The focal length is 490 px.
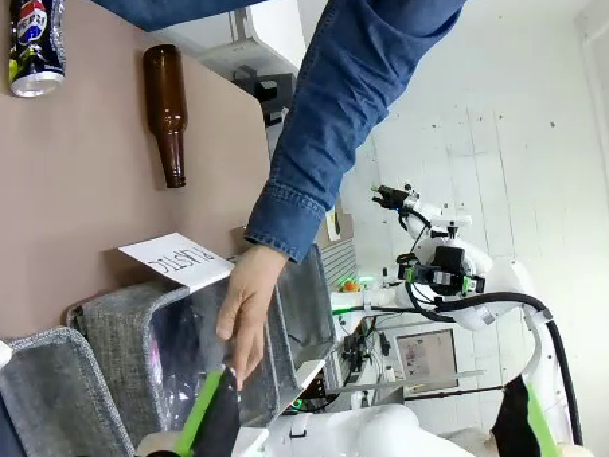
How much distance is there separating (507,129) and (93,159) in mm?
3313

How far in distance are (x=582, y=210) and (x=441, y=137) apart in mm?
1177

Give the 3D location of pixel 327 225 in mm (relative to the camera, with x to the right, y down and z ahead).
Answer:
(105, -16, 2261)

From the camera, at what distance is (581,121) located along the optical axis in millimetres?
3117

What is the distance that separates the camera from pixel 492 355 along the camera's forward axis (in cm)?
323.9

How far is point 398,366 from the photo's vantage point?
278.8 centimetres

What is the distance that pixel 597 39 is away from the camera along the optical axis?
2.79 meters

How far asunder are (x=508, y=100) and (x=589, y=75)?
0.66 metres

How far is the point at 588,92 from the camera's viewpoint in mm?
3081

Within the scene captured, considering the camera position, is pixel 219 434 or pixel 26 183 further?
pixel 26 183

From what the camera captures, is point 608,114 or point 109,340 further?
point 608,114

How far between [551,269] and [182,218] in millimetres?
3262

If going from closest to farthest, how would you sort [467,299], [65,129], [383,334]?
[65,129], [467,299], [383,334]

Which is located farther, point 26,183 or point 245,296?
point 245,296

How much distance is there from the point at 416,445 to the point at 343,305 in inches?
48.42

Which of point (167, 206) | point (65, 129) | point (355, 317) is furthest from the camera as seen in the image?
point (355, 317)

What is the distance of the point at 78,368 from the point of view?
32.7cm

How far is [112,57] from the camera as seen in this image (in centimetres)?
56.0

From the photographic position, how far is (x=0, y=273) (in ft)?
1.17

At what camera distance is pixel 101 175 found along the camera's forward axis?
0.52 m

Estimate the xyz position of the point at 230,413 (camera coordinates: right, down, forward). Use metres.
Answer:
(-0.022, 0.053, 0.134)

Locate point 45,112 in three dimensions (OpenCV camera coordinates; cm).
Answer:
(-26.1, -12.1, 43.5)
